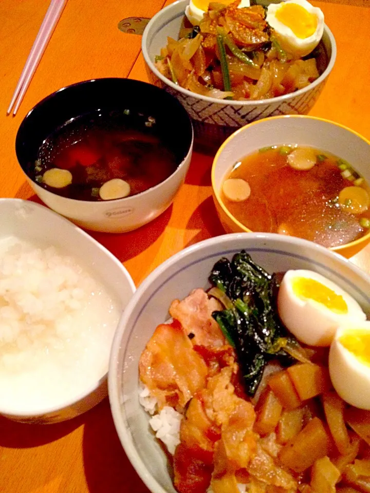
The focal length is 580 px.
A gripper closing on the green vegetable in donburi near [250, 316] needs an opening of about 0.03 m.
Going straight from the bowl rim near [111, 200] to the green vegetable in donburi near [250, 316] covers 0.11 m.
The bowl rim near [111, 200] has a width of 0.11 m.
